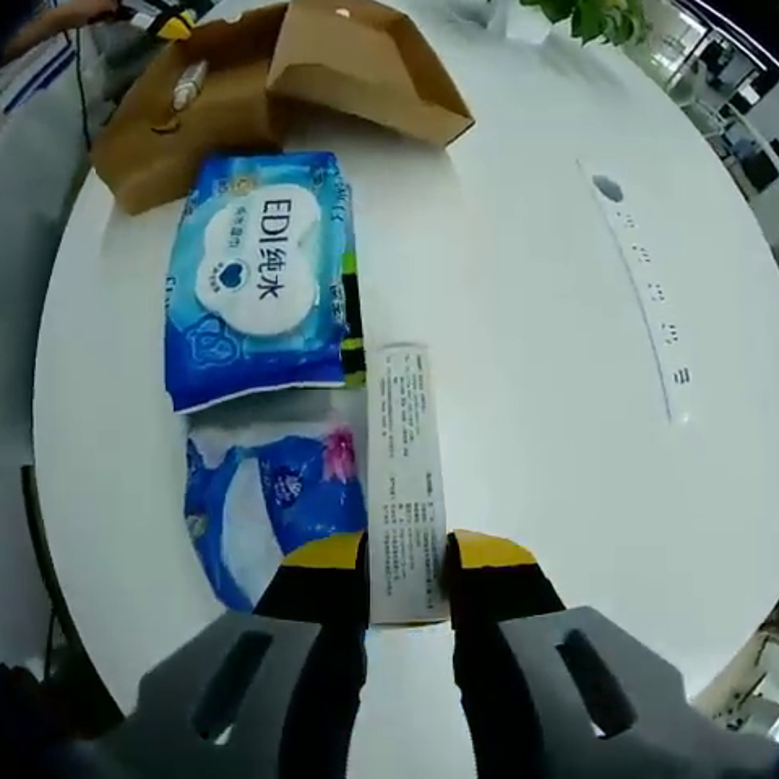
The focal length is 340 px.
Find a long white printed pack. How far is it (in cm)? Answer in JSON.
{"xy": [408, 469], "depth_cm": 12.6}
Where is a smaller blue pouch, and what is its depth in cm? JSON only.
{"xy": [278, 503], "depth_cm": 13.8}
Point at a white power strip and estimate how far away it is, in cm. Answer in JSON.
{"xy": [643, 292], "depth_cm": 25.7}
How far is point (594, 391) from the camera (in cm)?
22.9
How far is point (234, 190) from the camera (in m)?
0.184
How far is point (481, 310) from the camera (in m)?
0.228
